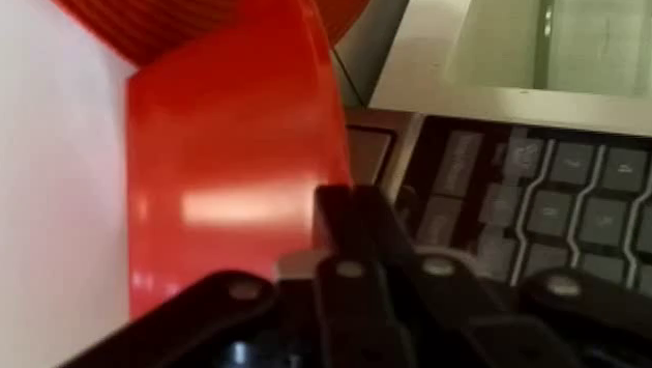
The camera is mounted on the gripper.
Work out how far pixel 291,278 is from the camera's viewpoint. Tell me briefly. 13.5 cm or so.
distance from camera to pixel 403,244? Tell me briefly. 14.2 cm or so.
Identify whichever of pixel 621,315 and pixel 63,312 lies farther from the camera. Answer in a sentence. Pixel 63,312 lies farther out.
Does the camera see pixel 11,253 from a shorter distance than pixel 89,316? Yes.
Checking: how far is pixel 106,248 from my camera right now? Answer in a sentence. It's 25.2 cm away.
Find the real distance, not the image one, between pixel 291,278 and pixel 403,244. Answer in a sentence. It comes to 2.2 cm.
